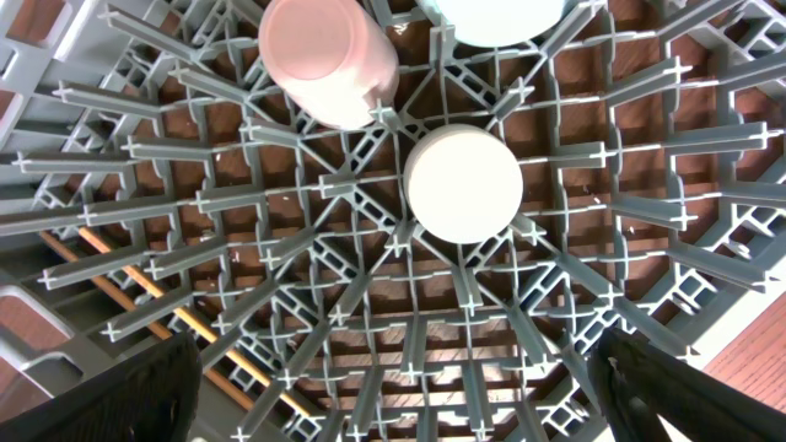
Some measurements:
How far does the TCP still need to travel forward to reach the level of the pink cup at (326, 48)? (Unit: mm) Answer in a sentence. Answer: To be level with the pink cup at (326, 48), the gripper must still advance 138 mm.
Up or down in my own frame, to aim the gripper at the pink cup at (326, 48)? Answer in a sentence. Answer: In the gripper frame, the vertical direction toward the pink cup at (326, 48) is up.
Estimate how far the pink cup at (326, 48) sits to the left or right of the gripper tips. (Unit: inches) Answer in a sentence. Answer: Taken left-right from the claw, the pink cup at (326, 48) is located 1.2 in to the left.
